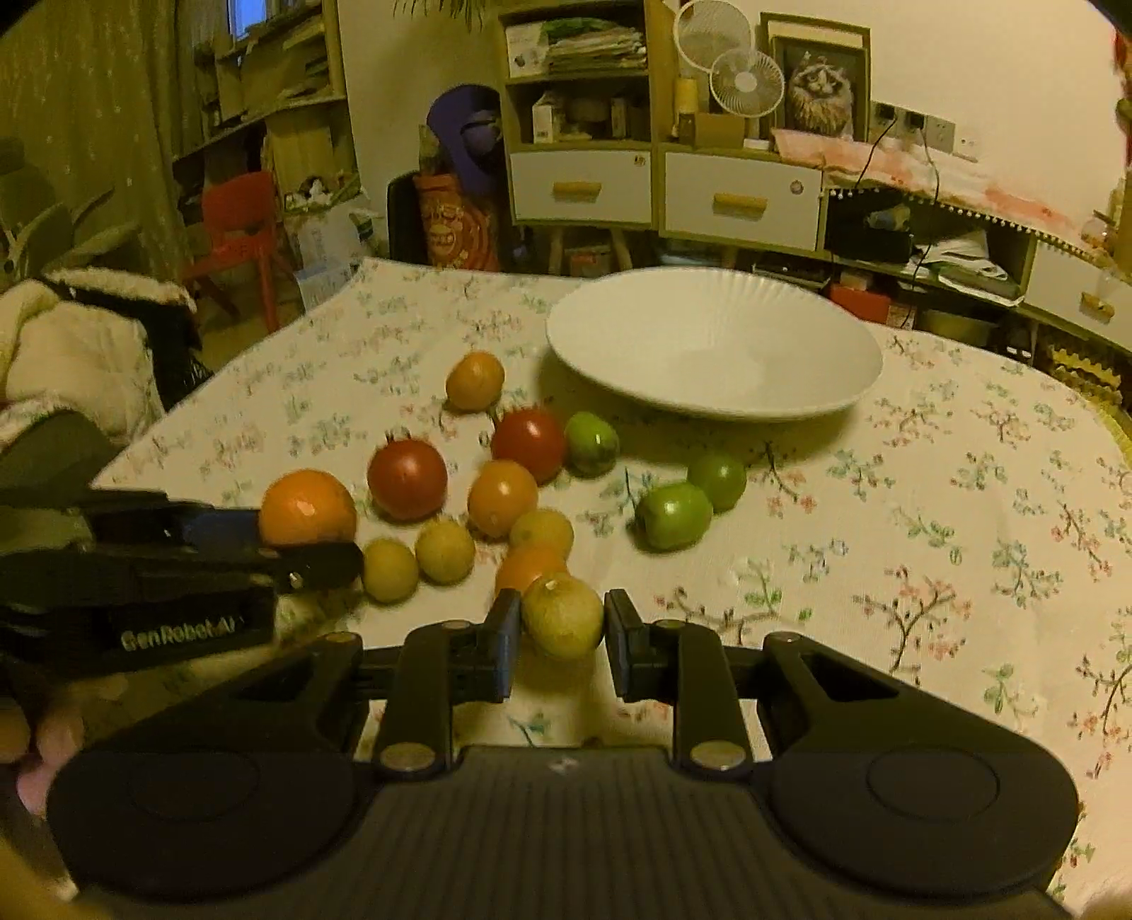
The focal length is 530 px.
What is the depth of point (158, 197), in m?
1.48
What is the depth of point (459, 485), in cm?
26.9
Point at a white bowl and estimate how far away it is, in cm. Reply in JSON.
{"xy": [715, 342], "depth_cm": 35.2}
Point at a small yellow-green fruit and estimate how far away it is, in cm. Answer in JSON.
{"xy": [563, 615], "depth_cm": 13.1}
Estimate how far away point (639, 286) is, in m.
0.37
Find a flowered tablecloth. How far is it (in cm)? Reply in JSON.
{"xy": [956, 538], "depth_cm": 20.2}
